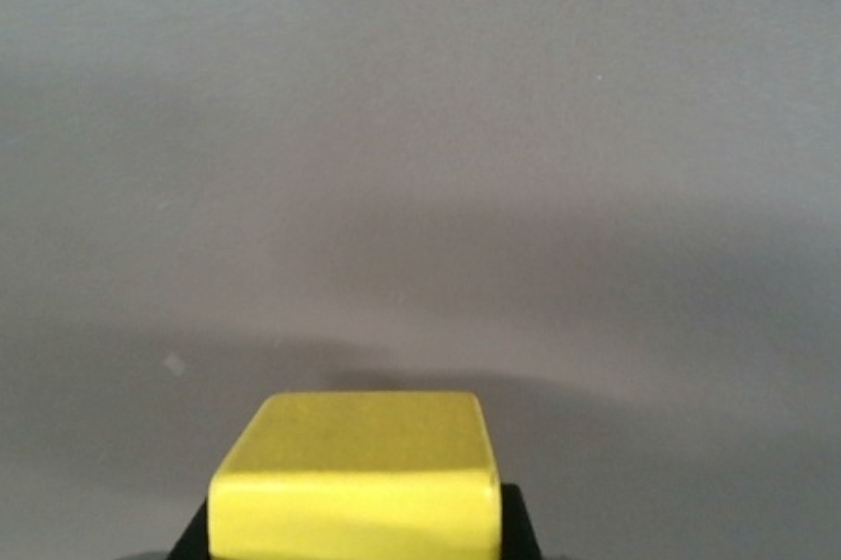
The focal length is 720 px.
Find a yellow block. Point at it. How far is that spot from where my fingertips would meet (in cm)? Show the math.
Where the fingertips would meet: at (372, 523), depth ≈ 16.4 cm
Yellow block: at (354, 501), depth ≈ 12.5 cm
Ahead = object depth - fingertip depth = 12.5 - 16.4 = -3.9 cm
Right of the fingertips ≈ -0.1 cm
Down from the fingertips ≈ -1.8 cm
Straight-line distance = √(ahead² + right² + down²) = √((-3.9)² + (-0.1)² + (-1.8)²) = 4.3 cm
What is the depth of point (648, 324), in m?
0.20
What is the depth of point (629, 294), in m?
0.20
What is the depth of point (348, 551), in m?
0.13
